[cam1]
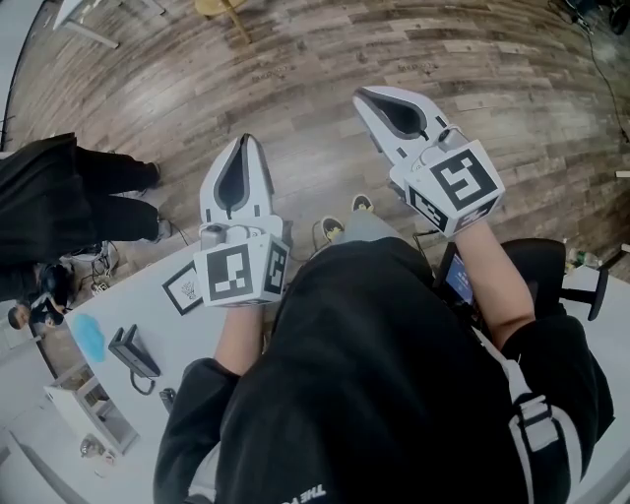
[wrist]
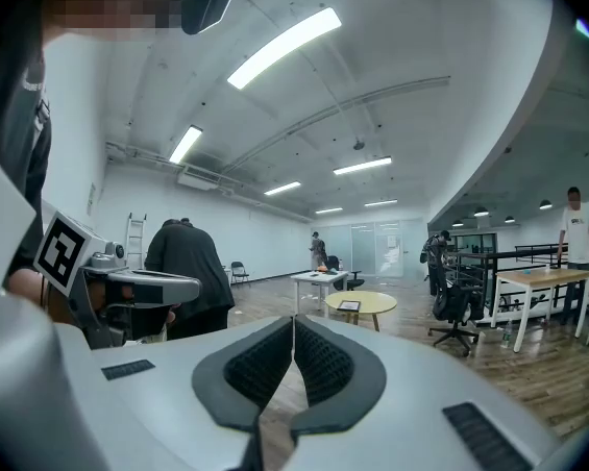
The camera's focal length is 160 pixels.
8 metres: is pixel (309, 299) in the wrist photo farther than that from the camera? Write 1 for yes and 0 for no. 0
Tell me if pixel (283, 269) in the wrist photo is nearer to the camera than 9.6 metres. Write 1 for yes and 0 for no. 1
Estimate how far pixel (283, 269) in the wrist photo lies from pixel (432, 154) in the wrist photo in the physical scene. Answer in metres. 6.51 metres.
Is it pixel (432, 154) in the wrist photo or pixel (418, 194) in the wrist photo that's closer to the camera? Pixel (432, 154) in the wrist photo.
